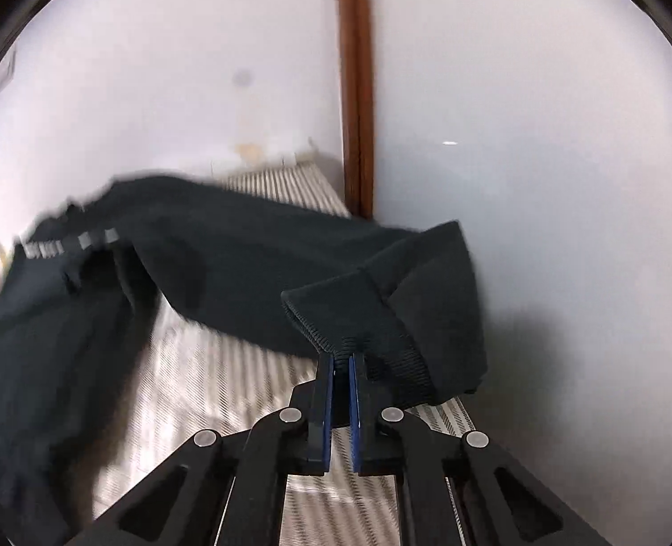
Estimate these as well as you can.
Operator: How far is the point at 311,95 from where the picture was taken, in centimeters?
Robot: 42.7 centimeters
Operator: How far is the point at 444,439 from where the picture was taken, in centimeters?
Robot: 6.7 centimeters
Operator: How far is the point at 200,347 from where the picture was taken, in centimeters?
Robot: 18.9 centimeters
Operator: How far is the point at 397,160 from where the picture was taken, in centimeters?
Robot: 37.7 centimeters
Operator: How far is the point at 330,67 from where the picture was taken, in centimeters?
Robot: 39.8 centimeters
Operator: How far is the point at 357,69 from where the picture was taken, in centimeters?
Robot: 36.7 centimeters
